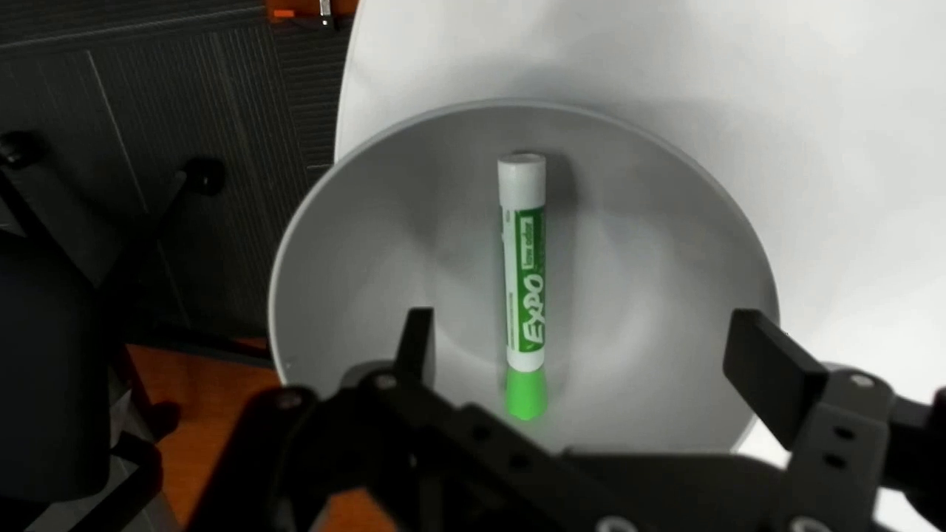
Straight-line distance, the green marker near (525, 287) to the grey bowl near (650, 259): 2 inches.
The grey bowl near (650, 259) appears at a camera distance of 9 inches.
